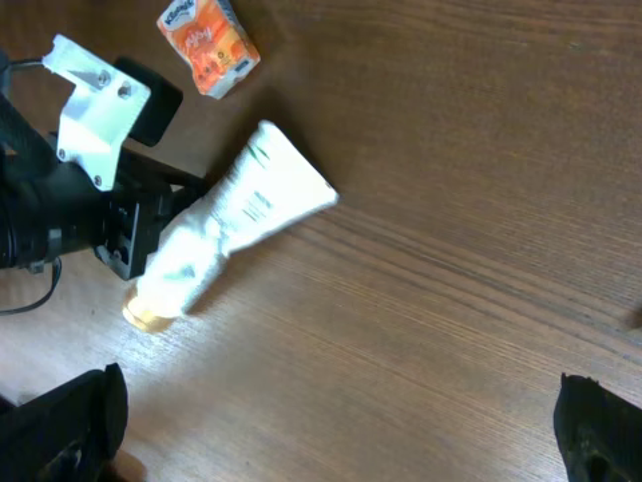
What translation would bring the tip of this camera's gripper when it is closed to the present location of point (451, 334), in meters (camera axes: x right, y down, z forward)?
(0.089, 0.030, 0.205)

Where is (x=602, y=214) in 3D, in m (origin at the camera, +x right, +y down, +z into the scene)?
(0.168, -0.016, 0.254)

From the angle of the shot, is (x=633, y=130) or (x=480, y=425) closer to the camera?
(x=633, y=130)

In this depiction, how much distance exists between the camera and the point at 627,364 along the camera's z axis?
10.10 inches

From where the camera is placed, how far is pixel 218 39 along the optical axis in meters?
0.319

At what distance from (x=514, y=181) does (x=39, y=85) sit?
18.31 inches

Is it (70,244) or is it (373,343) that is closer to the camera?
(70,244)

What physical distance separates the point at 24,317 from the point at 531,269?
53.5 centimetres

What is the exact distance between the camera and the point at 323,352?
13.56 inches

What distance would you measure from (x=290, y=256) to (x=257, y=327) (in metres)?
0.071

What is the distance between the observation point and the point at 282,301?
1.164 ft

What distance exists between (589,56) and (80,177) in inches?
12.42

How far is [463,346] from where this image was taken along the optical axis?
0.975 ft

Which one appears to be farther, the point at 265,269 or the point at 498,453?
the point at 265,269

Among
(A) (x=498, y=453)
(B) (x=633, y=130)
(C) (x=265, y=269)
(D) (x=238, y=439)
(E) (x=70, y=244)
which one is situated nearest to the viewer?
(B) (x=633, y=130)

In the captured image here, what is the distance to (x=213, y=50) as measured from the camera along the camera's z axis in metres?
0.321

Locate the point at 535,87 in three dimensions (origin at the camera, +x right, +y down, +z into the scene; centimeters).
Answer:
(13.2, -9.4, 26.1)

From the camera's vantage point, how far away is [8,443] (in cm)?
6.6

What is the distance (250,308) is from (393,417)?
144 mm

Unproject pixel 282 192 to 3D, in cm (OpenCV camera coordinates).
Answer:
(-2.7, -3.5, 31.6)

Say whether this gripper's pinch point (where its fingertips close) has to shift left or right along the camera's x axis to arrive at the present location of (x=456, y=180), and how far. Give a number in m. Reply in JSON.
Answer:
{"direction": "right", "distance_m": 0.089}

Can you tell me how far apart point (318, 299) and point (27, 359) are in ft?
1.298

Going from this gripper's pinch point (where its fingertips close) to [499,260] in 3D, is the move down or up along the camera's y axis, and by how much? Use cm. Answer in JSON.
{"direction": "up", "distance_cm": 2.2}

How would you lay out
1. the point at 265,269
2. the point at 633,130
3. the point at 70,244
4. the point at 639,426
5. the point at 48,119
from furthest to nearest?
the point at 48,119 → the point at 265,269 → the point at 70,244 → the point at 633,130 → the point at 639,426

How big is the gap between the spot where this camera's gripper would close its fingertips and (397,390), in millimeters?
246

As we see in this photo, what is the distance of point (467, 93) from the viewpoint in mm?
278

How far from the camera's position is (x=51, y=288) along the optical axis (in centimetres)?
47.5
